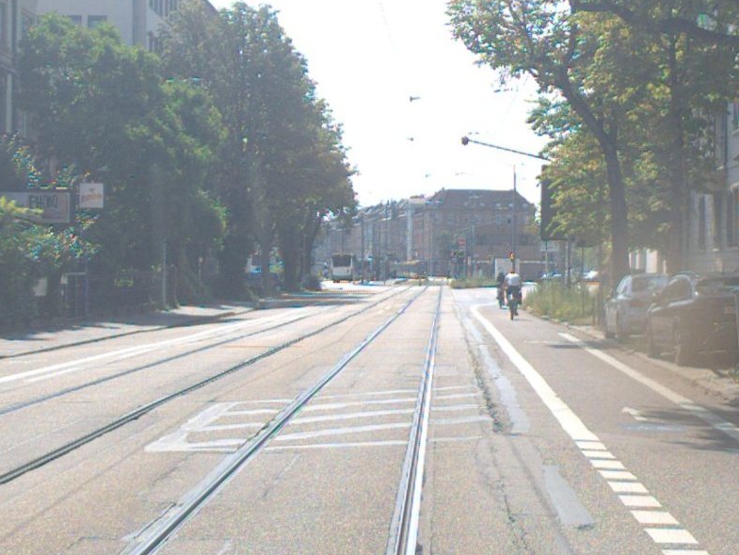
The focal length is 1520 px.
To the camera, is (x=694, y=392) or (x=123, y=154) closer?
(x=694, y=392)

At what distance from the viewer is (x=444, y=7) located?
1482 inches

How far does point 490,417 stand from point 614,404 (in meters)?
2.59

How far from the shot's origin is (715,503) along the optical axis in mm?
10417

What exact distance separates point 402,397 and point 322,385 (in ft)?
7.57

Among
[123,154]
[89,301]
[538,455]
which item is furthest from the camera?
[123,154]

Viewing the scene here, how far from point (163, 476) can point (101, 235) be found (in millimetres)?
40935

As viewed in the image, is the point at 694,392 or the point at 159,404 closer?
the point at 159,404

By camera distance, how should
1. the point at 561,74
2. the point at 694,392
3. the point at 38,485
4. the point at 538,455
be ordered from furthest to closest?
the point at 561,74
the point at 694,392
the point at 538,455
the point at 38,485

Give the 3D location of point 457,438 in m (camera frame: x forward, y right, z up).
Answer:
(14.12, 0.82, -1.42)

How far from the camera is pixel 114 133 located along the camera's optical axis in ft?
176

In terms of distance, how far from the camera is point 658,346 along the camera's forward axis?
27.7m

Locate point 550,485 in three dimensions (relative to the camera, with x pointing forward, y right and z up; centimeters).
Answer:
(1117, 134, -146)

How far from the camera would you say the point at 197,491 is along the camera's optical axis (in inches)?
434

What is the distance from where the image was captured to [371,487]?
11164 mm

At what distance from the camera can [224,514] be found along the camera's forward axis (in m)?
9.94

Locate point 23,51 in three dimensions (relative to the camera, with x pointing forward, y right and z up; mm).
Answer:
(57841, -12832, 8017)

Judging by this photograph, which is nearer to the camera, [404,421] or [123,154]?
[404,421]

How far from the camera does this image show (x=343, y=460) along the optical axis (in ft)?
41.5

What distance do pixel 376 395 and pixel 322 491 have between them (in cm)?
803

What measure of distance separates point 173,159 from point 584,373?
107ft

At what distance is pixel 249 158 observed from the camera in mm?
80253

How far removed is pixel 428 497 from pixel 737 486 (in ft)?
8.32
